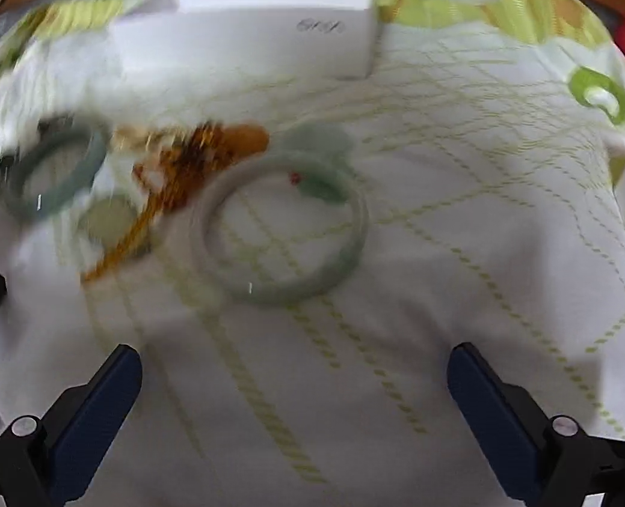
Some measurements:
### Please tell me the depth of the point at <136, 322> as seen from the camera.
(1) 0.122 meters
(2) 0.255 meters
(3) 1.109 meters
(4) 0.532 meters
(1)

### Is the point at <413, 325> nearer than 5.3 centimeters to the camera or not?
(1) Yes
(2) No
(2)

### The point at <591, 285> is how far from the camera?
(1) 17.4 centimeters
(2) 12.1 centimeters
(2)

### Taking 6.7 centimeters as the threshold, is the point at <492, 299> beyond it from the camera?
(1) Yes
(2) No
(1)

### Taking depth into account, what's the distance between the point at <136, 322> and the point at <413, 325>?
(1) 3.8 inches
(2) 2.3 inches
(1)

